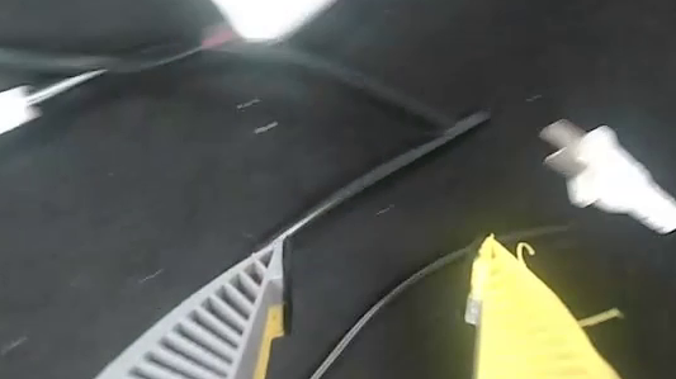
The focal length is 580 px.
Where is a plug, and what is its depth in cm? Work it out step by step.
Pixel: (605, 175)
Edge pixels: (553, 124), (648, 226)
Span in pixels = sqrt((648 - 553)**2 + (226 - 124)**2) = 139 px
Actual span ~ 4.7 cm
Distance from the camera = focal length * actual span / span in pixels = 580 * 4.7 / 139 = 19.6 cm
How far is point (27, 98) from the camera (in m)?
0.171
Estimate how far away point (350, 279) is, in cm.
18.3
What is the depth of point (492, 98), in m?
0.184
